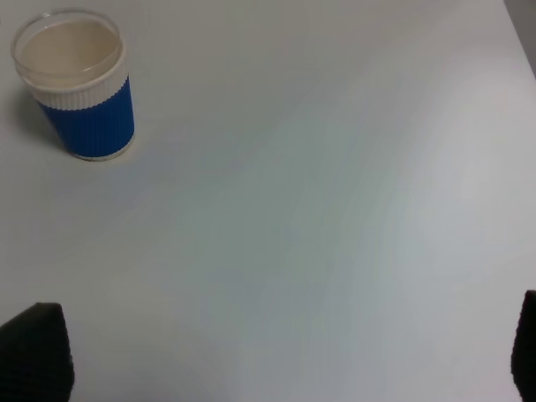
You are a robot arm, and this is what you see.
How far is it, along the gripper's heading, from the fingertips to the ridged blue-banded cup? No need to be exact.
301 millimetres.
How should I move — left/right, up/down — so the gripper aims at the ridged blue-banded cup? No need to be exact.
Left 154 millimetres, then up 36 millimetres.
